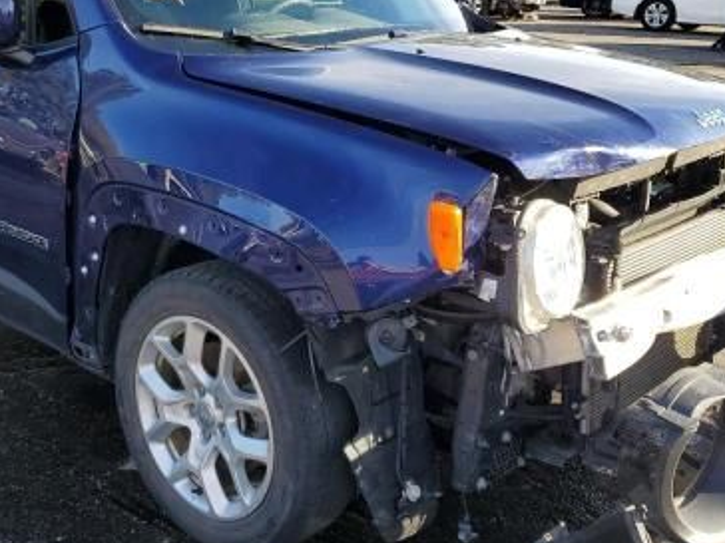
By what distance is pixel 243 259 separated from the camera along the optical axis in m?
2.68

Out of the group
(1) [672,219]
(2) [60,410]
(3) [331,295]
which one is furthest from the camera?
(2) [60,410]

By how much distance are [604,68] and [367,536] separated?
1.60 m

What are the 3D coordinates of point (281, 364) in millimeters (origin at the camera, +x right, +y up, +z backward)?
(-205, -237, -2680)

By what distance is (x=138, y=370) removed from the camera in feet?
10.2

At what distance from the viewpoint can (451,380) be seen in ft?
8.97

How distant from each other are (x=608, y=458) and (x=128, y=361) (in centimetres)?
140

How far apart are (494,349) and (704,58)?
51.8ft

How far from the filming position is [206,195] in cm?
274

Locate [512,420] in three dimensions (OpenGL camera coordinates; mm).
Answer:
(371, -371, -2689)

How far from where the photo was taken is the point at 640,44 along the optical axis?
766 inches

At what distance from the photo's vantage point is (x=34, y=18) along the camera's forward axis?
336 cm

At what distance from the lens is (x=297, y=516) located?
2.78 metres

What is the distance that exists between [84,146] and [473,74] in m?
1.16

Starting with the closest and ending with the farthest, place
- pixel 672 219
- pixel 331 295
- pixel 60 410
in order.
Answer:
pixel 331 295 < pixel 672 219 < pixel 60 410

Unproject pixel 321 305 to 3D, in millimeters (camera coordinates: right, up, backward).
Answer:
(-99, -81, -2539)

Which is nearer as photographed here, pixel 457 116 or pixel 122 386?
pixel 457 116

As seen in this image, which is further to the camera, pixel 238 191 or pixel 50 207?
pixel 50 207

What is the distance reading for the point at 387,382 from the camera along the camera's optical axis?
267 cm

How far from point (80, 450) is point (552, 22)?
23444 mm

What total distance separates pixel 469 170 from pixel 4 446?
2.10 metres

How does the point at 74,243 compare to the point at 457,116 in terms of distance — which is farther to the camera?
the point at 74,243

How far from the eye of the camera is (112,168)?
9.83 ft
